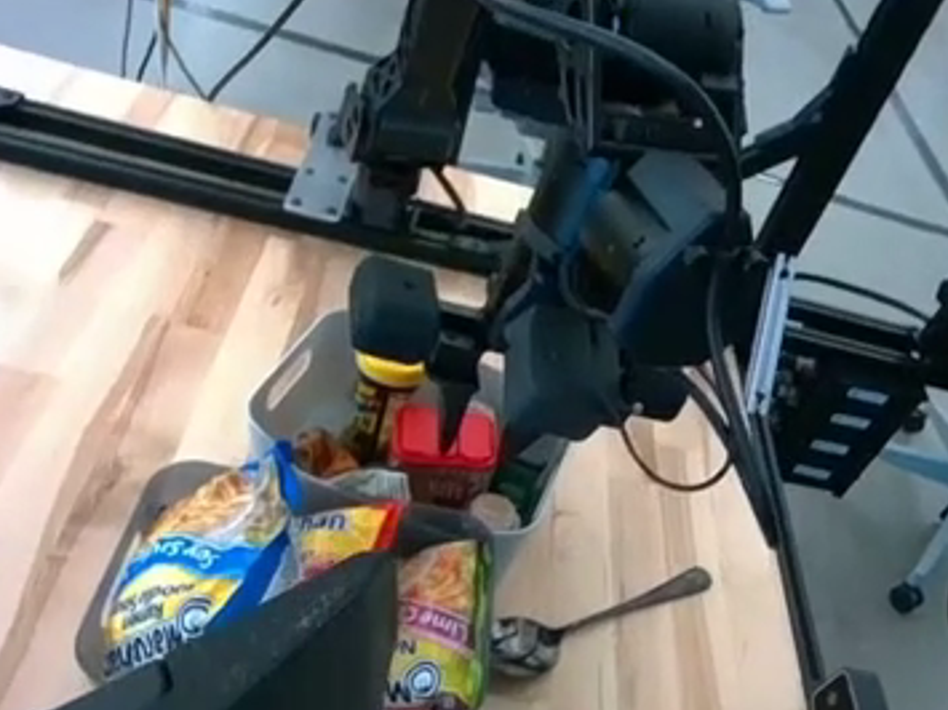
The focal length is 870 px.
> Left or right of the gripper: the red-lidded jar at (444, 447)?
left
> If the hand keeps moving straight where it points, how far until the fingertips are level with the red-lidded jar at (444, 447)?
38.7 cm
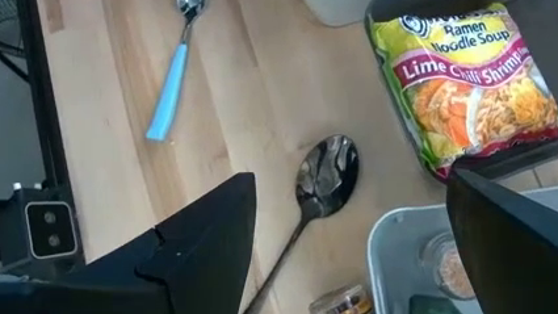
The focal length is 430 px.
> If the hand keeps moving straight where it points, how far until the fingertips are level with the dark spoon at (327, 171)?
18.2 cm
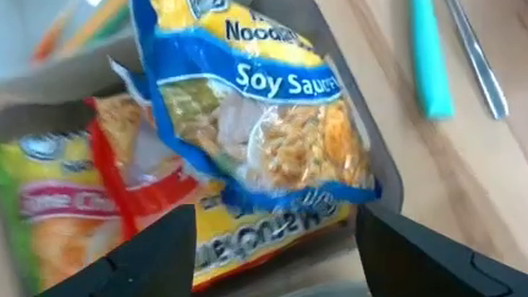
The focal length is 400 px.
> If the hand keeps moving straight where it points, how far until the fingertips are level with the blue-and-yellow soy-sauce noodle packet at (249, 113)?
5.1 cm
